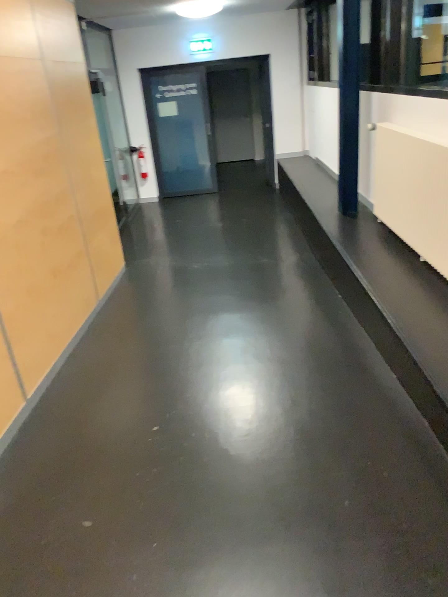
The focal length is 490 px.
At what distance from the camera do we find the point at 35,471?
7.37ft

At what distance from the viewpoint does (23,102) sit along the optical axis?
9.96ft

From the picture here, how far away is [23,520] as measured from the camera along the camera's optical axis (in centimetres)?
197

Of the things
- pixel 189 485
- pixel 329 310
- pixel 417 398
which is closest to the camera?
pixel 189 485

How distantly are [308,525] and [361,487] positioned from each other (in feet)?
0.93

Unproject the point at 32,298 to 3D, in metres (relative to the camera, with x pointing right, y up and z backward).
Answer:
(-1.11, -0.04, -2.89)

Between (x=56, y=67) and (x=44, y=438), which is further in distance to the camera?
(x=56, y=67)

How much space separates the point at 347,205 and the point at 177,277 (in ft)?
5.76

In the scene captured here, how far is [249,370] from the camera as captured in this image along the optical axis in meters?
2.96

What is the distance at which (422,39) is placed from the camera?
4145 millimetres

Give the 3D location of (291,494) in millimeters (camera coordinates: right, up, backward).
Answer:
(271, -799, -1948)

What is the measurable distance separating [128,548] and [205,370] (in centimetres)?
134

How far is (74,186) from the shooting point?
13.1 ft

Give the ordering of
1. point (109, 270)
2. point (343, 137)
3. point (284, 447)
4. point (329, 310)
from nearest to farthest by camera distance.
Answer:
point (284, 447) < point (329, 310) < point (343, 137) < point (109, 270)

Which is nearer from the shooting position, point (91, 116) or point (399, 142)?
point (399, 142)

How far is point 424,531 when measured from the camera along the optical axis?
1.72 meters

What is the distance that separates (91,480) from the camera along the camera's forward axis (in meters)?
2.15

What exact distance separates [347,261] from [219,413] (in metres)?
1.70

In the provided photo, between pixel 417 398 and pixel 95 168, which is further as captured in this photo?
pixel 95 168

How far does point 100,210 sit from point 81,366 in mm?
1889

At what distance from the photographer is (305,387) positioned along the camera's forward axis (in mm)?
2713

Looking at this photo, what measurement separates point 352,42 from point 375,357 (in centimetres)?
286

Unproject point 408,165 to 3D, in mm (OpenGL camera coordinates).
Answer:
(1227, 837, -3270)
